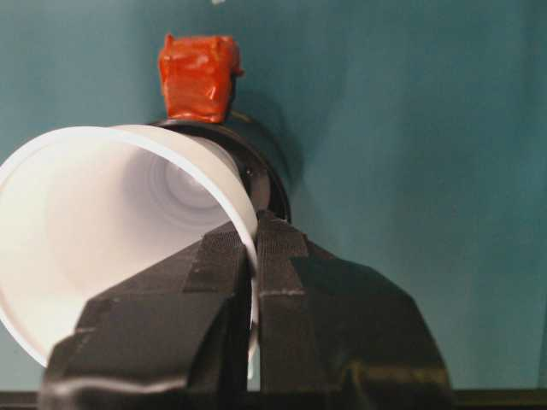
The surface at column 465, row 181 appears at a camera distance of 23.9 cm.
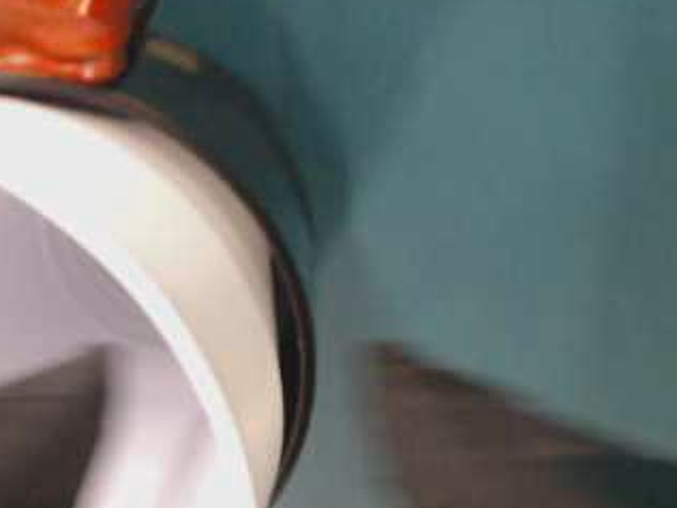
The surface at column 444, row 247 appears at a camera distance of 22.3 cm.
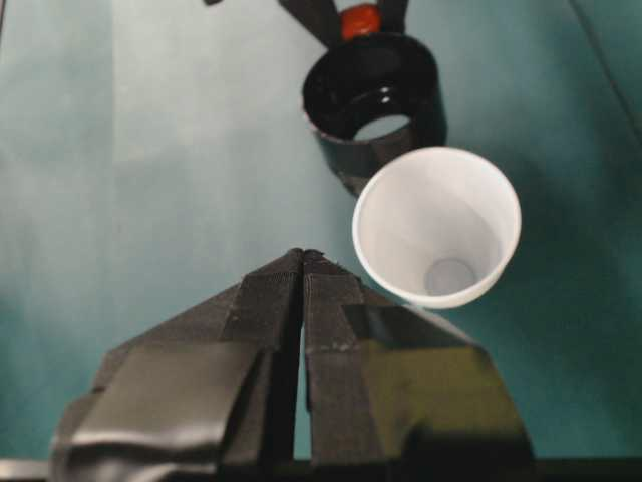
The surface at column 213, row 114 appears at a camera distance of 45.2 cm.
